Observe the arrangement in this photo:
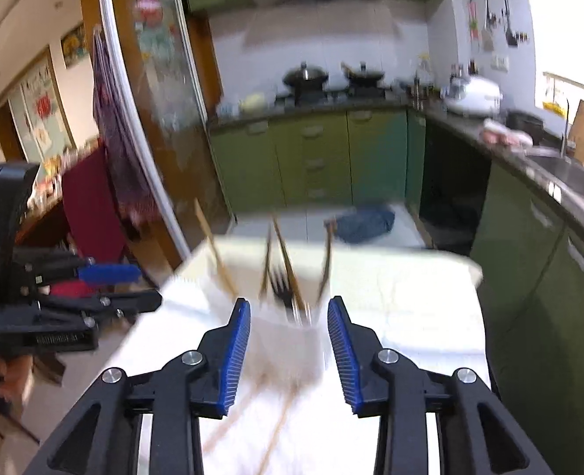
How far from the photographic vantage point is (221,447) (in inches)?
10.52

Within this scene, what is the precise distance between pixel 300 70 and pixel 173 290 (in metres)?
1.61

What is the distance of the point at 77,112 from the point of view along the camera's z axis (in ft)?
6.25

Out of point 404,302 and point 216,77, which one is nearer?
point 404,302

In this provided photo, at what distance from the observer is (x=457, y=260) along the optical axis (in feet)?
1.56

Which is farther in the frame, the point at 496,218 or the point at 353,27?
the point at 353,27

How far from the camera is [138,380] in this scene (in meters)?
0.07

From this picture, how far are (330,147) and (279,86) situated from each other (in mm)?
725

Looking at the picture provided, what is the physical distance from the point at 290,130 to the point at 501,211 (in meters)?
1.28

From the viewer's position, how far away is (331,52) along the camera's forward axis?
1718mm

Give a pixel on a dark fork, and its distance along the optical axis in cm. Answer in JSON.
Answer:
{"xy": [284, 287], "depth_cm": 30.3}

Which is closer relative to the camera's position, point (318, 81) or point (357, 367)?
point (357, 367)

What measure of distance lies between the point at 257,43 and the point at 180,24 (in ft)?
2.23

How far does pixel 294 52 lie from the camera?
1.73m

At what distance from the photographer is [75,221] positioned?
2.681 feet

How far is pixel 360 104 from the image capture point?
1481mm

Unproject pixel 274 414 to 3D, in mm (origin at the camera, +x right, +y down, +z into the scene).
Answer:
(-23, 235, 303)

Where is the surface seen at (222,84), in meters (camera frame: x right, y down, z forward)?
(-0.554, -1.233, 1.878)
